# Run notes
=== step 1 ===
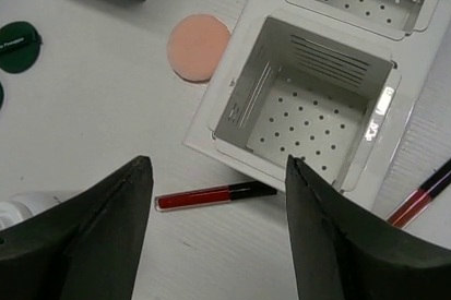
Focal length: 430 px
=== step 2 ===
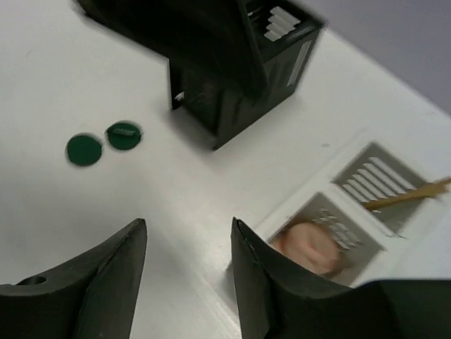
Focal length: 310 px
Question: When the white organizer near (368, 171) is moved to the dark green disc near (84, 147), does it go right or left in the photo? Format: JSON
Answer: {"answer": "left"}

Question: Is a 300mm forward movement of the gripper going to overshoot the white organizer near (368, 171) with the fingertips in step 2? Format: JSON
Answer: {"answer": true}

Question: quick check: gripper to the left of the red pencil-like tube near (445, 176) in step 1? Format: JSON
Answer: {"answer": true}

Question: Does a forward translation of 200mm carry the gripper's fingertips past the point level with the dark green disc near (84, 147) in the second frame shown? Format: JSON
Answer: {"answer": false}

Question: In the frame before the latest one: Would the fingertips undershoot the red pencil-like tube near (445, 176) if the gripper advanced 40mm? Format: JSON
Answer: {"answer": true}

